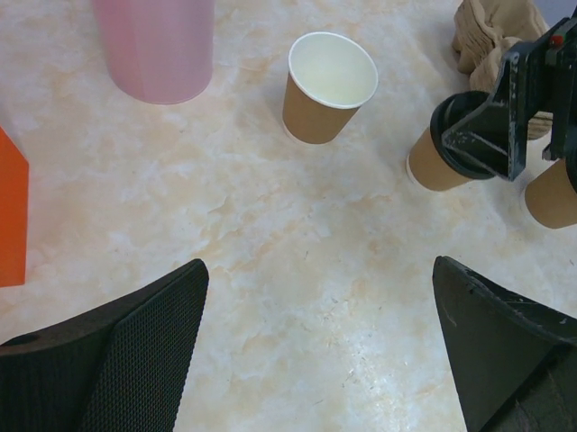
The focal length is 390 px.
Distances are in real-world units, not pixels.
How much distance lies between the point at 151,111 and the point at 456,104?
302mm

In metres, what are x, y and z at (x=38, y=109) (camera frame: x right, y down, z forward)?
(-0.235, -0.101, 0.383)

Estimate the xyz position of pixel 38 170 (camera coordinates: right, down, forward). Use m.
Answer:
(-0.221, -0.040, 0.361)

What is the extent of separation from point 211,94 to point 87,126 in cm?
12.6

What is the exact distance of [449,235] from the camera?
1.400ft

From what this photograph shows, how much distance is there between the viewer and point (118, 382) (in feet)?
0.282

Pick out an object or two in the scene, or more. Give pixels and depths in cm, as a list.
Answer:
- lidded cup (436, 162): 38.1 cm
- open cup (329, 85): 41.4 cm

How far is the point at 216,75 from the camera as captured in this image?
443 millimetres

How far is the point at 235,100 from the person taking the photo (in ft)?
1.425

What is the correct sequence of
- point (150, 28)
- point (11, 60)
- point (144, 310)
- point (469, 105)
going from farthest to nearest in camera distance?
1. point (11, 60)
2. point (469, 105)
3. point (150, 28)
4. point (144, 310)

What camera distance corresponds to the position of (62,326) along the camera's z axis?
8.5 cm

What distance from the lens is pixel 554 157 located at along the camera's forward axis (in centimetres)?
27.4

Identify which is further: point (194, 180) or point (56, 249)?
point (194, 180)

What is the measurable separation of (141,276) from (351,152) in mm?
253

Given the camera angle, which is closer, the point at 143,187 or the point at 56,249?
the point at 56,249

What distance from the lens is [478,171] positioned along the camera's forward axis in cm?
35.1

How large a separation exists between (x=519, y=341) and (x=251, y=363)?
28.5 cm

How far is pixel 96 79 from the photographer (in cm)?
40.8
